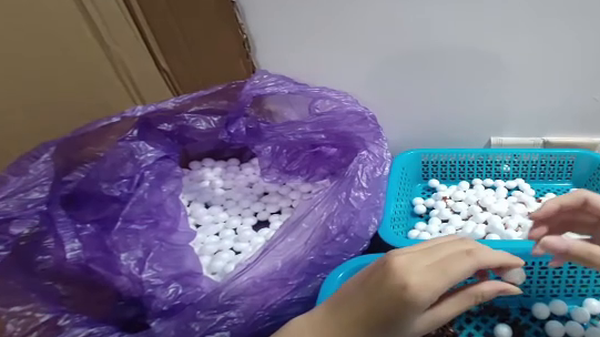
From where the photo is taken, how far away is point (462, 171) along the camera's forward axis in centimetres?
45.4

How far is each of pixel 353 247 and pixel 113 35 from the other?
0.416 m

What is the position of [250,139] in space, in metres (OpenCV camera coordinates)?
(-0.048, -0.043, 0.430)

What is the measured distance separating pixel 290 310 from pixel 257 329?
25mm

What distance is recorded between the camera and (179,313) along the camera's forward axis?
31.6cm

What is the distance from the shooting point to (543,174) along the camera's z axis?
0.417 meters

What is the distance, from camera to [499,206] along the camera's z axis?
378 mm

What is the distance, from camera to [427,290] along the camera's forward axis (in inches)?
7.75

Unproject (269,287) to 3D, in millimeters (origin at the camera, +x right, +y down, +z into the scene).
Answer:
(-17, 116, 311)

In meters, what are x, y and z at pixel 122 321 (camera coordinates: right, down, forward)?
(-0.129, 0.161, 0.392)

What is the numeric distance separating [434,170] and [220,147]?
281 mm

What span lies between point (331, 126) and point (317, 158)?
8.0cm

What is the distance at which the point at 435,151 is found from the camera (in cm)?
46.0

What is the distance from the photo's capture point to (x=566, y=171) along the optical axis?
0.406m

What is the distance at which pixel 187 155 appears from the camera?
54.4cm

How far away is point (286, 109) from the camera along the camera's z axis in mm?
517

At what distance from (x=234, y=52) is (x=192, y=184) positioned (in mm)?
223
